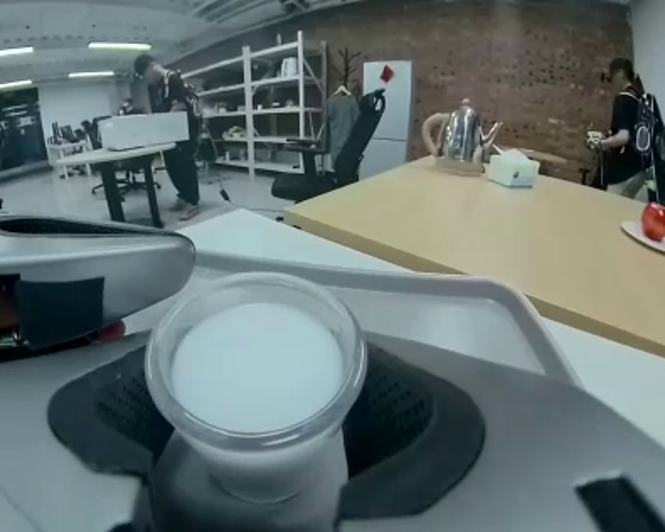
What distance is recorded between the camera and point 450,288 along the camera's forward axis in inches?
8.67

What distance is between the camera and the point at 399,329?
186 millimetres

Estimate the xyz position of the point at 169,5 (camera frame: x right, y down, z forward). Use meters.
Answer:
(-2.099, -3.627, 1.880)

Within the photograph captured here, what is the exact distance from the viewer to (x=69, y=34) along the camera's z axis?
1.594m

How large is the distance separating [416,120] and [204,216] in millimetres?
2717

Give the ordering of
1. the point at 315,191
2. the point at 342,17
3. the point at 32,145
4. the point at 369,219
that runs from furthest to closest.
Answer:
the point at 32,145, the point at 342,17, the point at 315,191, the point at 369,219

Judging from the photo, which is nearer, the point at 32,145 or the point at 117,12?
the point at 117,12

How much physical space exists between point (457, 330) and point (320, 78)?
3790mm

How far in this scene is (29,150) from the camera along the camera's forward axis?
113.12 inches

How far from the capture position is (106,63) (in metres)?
2.933

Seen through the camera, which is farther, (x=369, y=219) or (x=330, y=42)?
(x=330, y=42)

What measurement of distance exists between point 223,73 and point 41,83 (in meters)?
4.651

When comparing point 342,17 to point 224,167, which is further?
point 224,167

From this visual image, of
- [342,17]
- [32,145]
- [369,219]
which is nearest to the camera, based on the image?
[369,219]

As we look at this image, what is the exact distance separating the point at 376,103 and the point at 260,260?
1662 millimetres

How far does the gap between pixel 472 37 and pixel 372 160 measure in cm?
186.2

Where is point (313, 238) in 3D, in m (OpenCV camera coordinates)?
(-0.023, -0.035, 0.328)

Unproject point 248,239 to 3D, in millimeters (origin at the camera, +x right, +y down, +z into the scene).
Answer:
(-101, -30, 298)

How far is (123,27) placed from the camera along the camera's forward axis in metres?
2.110

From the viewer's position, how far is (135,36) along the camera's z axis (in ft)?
8.327

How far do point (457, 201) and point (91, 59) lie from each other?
705.4cm

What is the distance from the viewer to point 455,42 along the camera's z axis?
2.195 meters

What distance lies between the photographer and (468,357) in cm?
16.9
